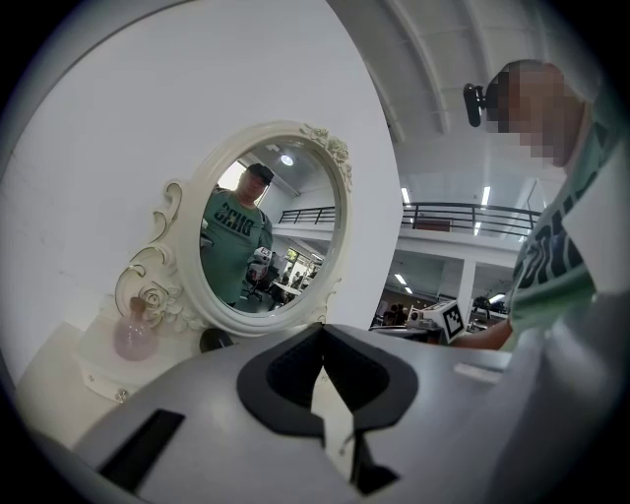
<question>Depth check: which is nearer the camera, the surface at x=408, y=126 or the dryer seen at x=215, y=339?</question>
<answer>The dryer seen at x=215, y=339.</answer>
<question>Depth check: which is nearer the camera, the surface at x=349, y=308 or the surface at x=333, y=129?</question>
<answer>The surface at x=333, y=129.</answer>
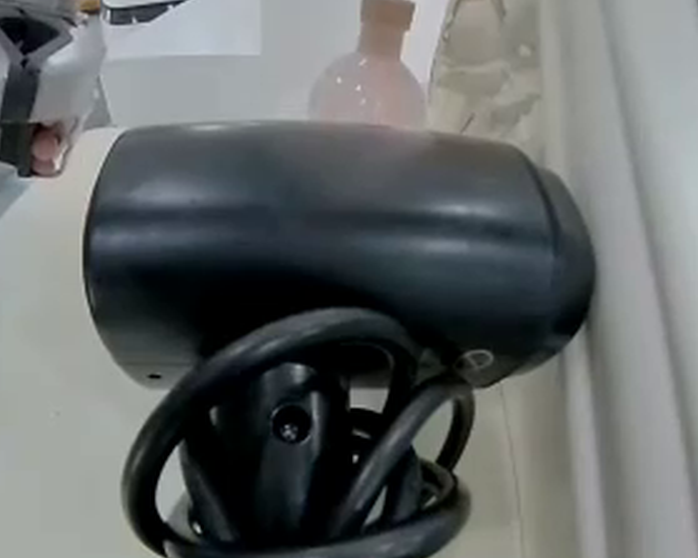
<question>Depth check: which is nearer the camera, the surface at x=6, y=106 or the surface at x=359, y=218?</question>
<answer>The surface at x=359, y=218.</answer>
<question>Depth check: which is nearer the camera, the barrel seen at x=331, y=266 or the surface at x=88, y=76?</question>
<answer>The barrel seen at x=331, y=266.</answer>
